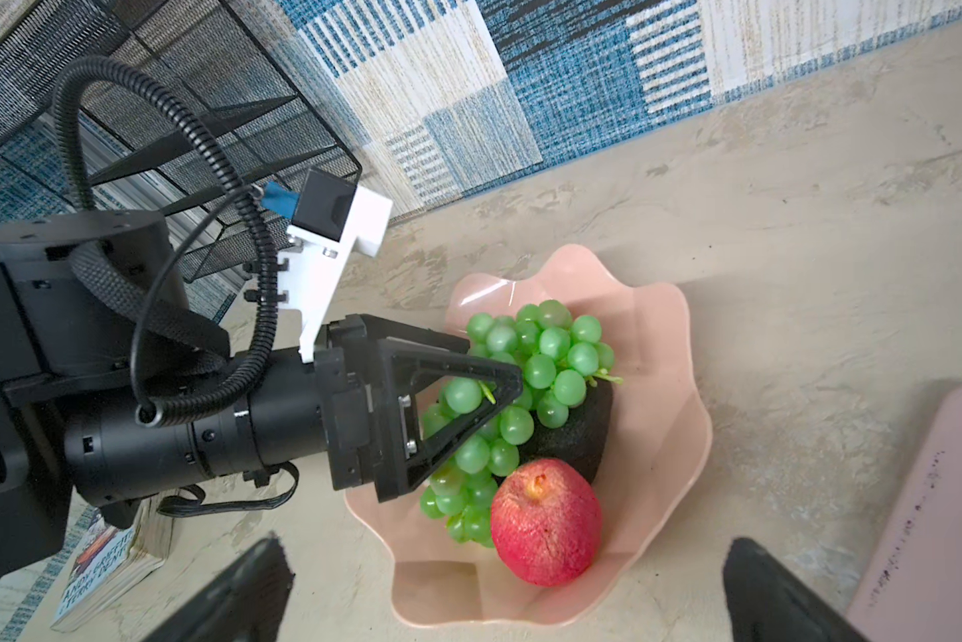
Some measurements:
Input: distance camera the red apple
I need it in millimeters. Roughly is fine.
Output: 228 mm from the camera.
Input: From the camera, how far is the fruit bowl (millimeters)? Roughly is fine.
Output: I'd estimate 264 mm.
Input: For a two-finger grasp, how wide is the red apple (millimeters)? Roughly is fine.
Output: Something like 58 mm.
